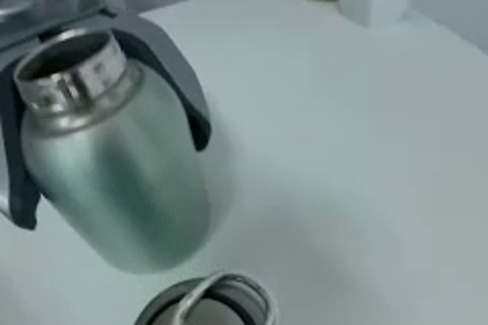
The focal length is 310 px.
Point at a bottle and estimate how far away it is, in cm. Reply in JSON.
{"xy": [111, 154], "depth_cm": 10.4}
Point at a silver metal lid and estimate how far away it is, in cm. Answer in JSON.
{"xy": [78, 66], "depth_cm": 8.8}
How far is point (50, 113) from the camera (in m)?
0.095
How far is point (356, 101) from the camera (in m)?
0.239
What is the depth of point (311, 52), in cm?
29.4
